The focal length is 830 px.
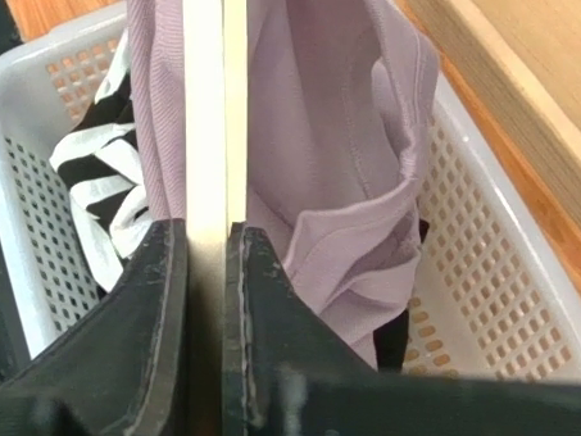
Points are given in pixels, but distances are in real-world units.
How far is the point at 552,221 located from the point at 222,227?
1.533ft

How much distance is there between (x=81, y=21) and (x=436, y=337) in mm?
298

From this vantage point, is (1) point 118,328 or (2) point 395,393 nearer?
(2) point 395,393

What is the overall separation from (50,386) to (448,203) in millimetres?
432

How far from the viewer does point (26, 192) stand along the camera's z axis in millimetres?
488

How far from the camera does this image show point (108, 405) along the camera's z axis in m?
0.07

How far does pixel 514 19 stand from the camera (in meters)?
0.62

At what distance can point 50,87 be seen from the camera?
0.52 m

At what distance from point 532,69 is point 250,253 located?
51.9cm

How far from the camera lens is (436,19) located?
1.963 feet

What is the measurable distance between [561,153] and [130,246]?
10.74 inches

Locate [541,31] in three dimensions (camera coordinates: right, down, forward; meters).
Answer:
(0.181, -0.137, 0.613)

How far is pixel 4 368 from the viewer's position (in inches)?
20.89

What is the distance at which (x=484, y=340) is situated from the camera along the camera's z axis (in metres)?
0.51

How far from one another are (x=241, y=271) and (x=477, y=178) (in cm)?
36.2

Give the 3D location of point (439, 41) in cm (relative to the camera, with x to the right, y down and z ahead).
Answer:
(10.8, -13.0, 61.1)

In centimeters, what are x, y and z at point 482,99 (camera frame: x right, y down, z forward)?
(13.2, -8.4, 58.6)

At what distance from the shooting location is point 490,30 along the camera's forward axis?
55.8 centimetres

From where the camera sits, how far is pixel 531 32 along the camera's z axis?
612 mm
